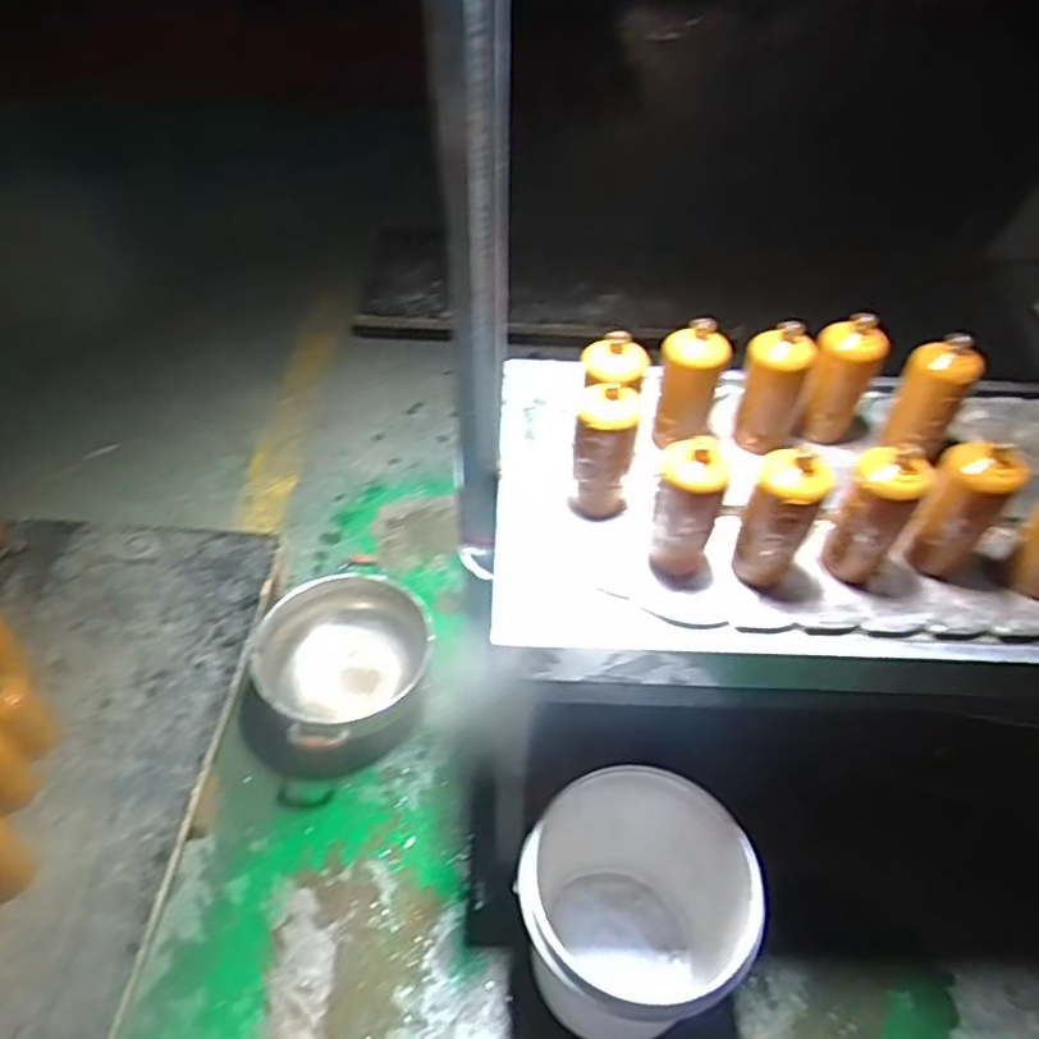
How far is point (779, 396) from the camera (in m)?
1.09
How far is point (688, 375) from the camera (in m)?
1.04
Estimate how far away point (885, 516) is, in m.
0.92
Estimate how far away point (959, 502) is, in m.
0.94
